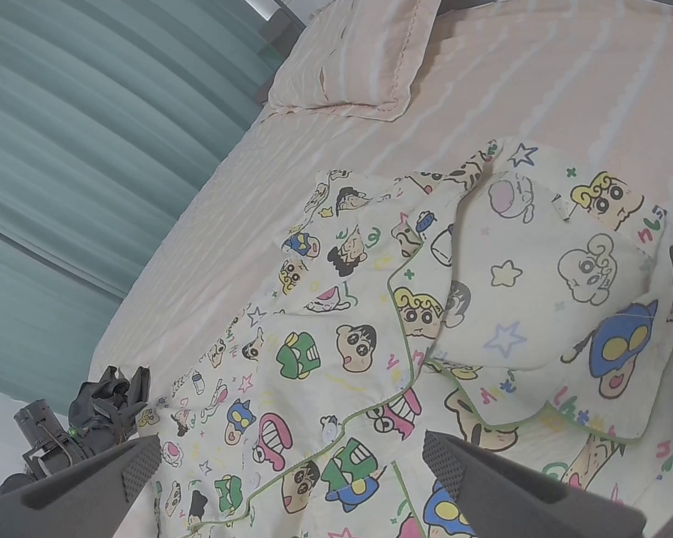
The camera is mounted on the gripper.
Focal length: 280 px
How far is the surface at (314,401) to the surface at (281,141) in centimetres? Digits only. 64.1
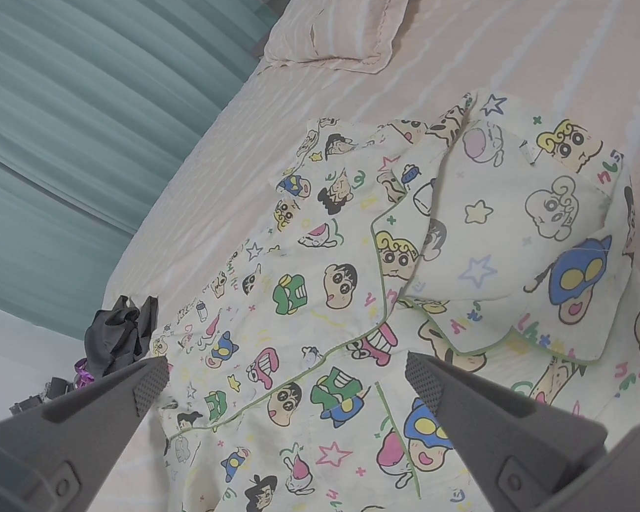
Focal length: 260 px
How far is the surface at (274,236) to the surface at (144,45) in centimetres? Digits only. 144.0
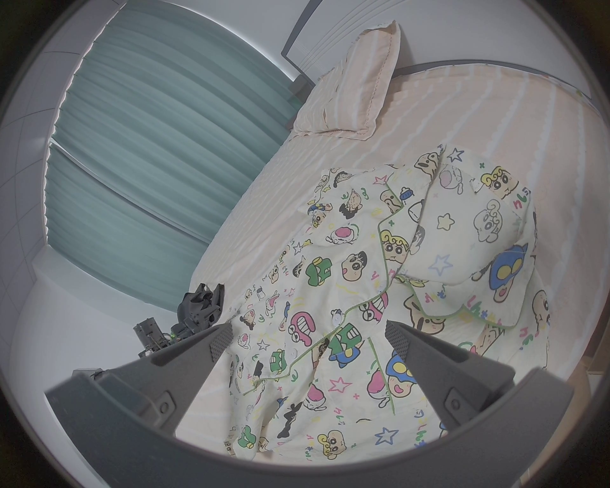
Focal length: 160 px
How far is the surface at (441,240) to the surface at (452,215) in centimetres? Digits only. 3.4
